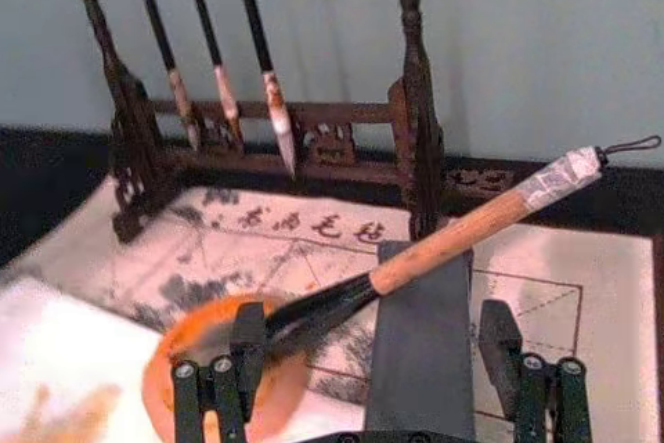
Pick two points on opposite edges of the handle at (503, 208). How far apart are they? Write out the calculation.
True size ≈ 11.5 cm
Opposite edges: (371, 281), (598, 157)
Size in pixels = sqrt((598 - 371)^2 + (281 - 157)^2) = 259 px
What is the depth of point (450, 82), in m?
0.467
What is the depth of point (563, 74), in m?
0.423
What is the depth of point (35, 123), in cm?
75.7
